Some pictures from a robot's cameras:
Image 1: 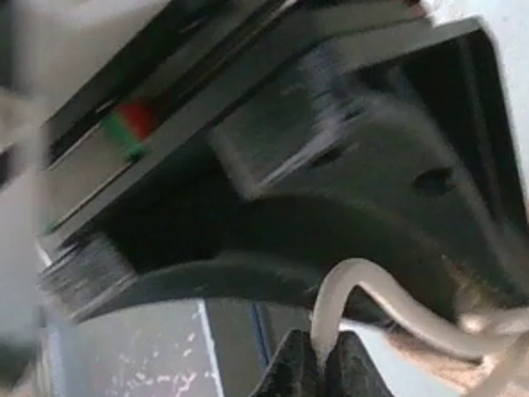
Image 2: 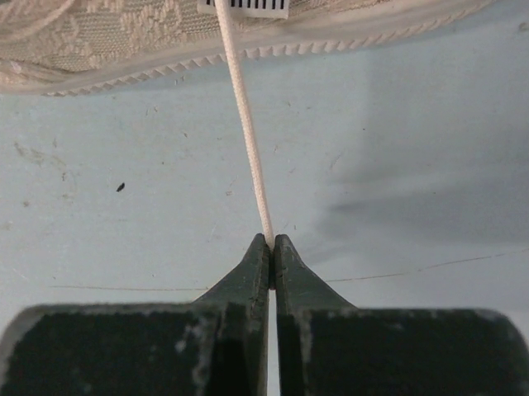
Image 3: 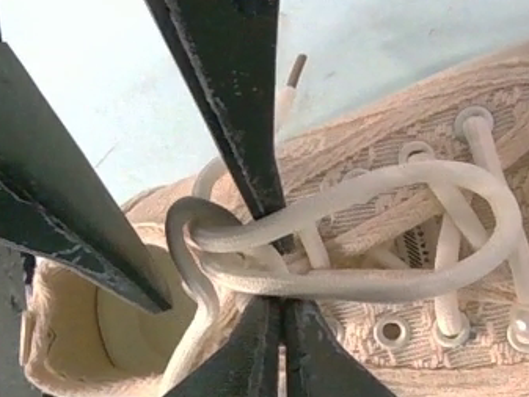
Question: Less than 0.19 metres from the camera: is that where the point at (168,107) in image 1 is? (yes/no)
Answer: Yes

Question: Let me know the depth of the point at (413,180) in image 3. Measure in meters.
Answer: 0.15

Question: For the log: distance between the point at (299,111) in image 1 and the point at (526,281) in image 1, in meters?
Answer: 0.09

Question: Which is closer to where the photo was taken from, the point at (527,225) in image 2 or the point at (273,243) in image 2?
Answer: point at (273,243) in image 2

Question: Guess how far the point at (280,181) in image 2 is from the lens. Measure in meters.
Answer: 0.17

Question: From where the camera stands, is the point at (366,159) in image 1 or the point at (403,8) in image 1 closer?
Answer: point at (366,159) in image 1

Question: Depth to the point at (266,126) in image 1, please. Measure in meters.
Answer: 0.11

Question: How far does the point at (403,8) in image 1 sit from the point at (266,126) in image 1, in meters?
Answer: 0.05

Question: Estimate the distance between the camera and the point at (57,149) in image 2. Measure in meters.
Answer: 0.17

